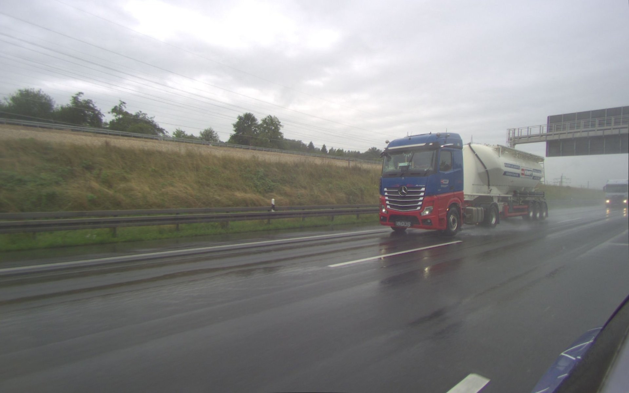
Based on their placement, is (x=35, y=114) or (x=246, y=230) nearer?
(x=246, y=230)

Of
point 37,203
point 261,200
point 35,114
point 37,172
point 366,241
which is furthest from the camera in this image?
point 35,114

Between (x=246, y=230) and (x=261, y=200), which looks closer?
(x=246, y=230)

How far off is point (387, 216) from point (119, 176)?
40.4 feet

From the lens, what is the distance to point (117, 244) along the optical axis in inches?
418

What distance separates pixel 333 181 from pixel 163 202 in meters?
13.1

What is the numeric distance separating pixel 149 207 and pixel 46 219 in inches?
186

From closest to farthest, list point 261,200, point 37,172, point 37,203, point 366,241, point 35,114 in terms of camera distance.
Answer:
point 366,241, point 37,203, point 37,172, point 261,200, point 35,114

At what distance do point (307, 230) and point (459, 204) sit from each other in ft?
19.3

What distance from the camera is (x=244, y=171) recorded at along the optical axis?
68.2 ft

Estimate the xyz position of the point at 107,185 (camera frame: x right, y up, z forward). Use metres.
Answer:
(-9.04, 0.29, 14.49)

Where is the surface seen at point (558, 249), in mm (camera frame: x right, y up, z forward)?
(6675, -1475, 8743)

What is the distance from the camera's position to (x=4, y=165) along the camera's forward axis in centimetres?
1299

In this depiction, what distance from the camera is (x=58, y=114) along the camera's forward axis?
65797mm

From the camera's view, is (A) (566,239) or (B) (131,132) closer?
(A) (566,239)

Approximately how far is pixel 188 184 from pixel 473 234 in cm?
1308

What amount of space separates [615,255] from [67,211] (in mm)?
16964

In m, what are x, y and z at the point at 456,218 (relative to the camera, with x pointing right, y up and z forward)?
(5.28, -0.89, 11.78)

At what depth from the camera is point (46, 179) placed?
12.8 m

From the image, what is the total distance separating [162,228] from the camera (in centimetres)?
1162

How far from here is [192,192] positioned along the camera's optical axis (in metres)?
15.6

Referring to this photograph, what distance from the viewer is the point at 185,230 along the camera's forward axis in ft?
40.1

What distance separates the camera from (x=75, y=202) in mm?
12491
